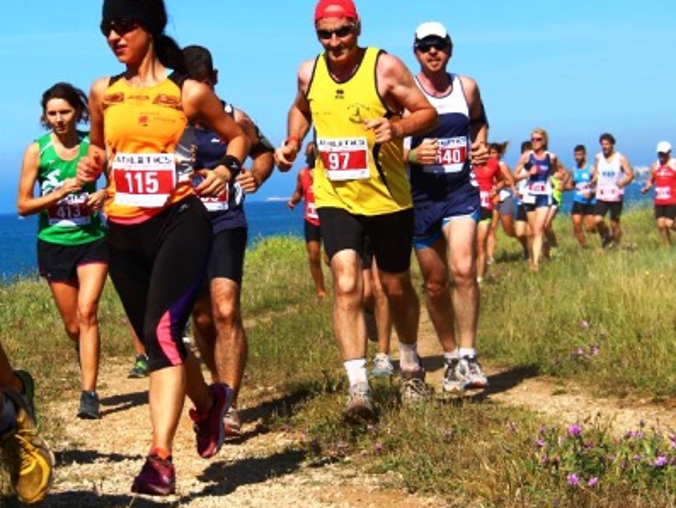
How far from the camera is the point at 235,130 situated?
6.15m

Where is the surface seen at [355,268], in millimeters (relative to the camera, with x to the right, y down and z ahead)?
(96, 82, 7309)

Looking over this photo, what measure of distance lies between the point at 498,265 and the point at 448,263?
36.0 feet

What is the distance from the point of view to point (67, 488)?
5.96 metres

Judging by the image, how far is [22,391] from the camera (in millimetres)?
6184

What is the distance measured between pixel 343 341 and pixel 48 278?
2.48 m

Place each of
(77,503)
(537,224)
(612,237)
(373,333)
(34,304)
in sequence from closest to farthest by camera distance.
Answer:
(77,503) < (373,333) < (34,304) < (537,224) < (612,237)

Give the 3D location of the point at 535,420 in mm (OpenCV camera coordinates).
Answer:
(1078, 907, 7098)

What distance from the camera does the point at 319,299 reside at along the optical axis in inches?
600

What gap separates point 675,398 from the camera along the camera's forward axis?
7.74 meters

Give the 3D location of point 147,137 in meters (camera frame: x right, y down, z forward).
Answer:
(-0.88, -0.54, 5.88)

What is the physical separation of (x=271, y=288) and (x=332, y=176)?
948 centimetres

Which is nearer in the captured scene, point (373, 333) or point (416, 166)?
point (416, 166)

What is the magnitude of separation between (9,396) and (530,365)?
5289 mm

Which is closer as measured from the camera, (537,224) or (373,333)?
(373,333)

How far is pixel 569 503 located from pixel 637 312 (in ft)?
16.9

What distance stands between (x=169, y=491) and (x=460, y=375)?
3.34m

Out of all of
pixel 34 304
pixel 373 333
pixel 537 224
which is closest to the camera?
pixel 373 333

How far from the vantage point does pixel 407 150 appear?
8.61 metres

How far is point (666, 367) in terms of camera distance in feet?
26.9

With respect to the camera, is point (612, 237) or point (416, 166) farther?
point (612, 237)

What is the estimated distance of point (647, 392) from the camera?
790 centimetres

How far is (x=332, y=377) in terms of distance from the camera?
851 cm
